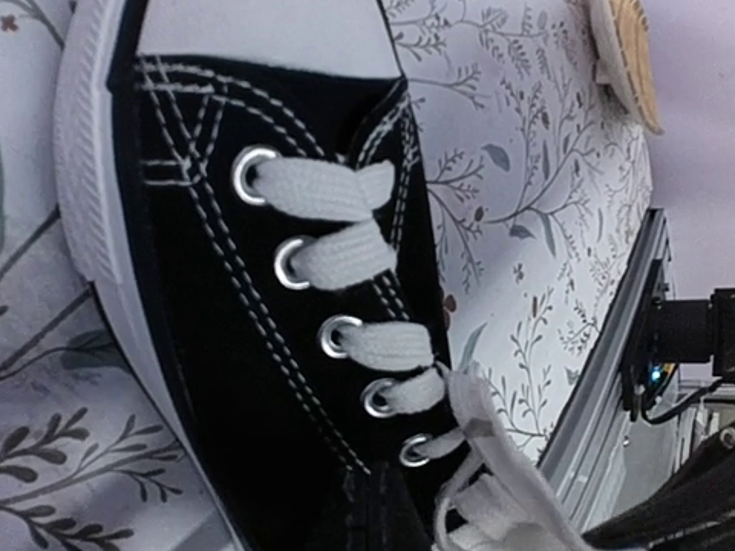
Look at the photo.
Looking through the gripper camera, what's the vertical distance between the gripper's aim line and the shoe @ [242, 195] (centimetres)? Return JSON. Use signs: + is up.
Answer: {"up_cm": 5.7}
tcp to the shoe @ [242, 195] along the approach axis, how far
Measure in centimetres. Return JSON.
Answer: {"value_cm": 1.2}
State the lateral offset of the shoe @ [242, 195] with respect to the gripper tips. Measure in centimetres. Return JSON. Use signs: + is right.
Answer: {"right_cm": -2.0}
